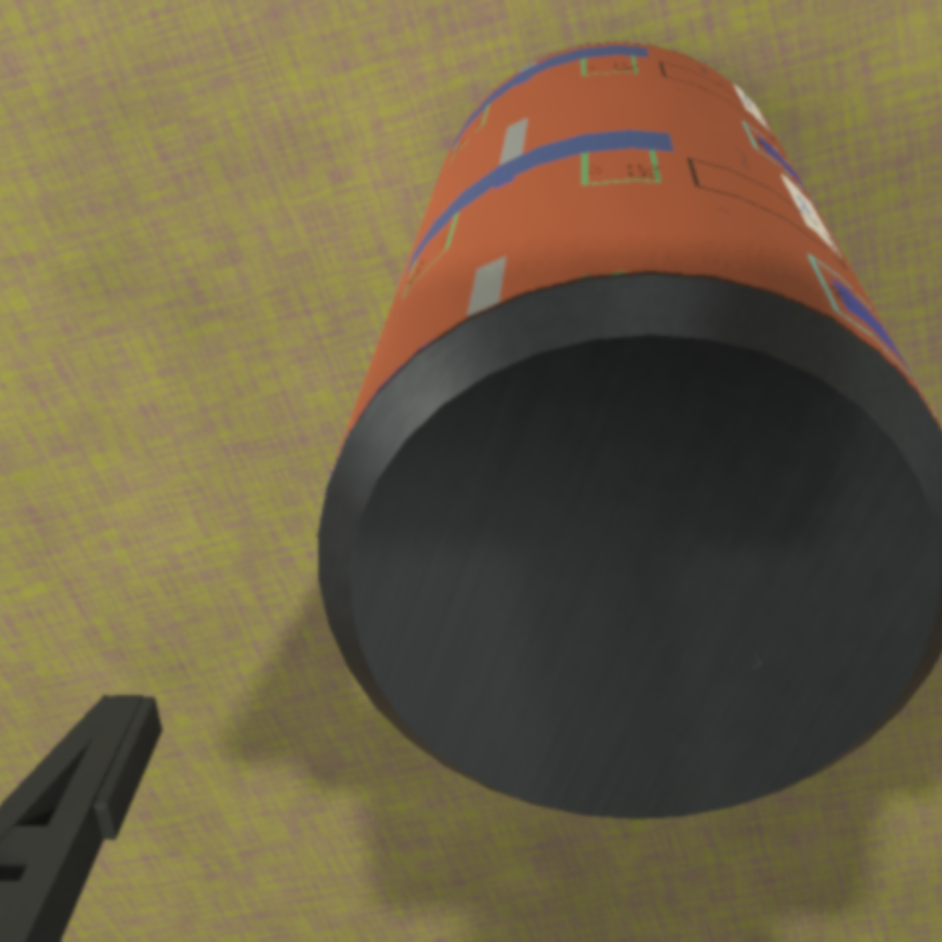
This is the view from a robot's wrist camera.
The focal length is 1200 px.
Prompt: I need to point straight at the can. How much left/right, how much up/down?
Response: 4 mm left, 26 mm up.

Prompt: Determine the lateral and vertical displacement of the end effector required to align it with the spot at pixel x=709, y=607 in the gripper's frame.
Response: 3 mm right, 9 mm up.

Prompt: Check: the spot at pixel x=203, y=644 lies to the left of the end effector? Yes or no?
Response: Yes.

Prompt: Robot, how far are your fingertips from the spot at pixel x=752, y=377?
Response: About 35 mm.

